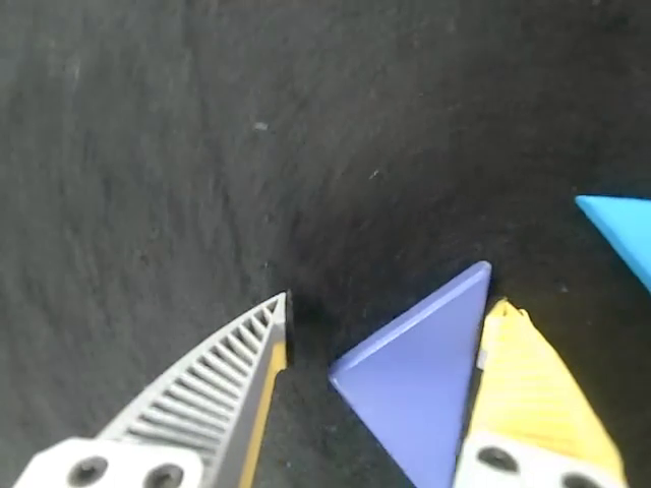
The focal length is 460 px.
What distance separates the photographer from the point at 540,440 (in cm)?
7.7

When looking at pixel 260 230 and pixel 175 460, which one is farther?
pixel 260 230

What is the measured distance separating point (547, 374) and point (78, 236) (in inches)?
4.43

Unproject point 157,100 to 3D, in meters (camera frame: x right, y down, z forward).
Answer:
(-0.037, -0.033, 0.109)

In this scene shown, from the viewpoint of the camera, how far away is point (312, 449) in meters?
0.12

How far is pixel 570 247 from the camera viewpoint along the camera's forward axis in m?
0.10

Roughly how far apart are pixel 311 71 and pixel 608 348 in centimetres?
9.1

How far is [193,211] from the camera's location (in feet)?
0.37

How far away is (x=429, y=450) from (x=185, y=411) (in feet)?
0.20

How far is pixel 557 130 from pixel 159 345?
10.8 centimetres

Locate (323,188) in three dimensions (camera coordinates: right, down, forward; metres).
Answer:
(0.002, -0.012, 0.108)

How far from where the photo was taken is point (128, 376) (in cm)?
12.5

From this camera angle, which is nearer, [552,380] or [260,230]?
[552,380]

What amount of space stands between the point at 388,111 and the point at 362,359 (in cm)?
5.7

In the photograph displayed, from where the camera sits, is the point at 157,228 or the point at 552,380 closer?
the point at 552,380

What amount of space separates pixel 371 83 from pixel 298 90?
16mm

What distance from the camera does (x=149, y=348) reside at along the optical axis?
122 mm

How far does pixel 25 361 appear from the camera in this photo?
0.423ft

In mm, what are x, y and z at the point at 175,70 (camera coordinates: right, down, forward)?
(-32, -39, 107)

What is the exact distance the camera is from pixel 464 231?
10.5cm

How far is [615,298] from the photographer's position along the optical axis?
103mm
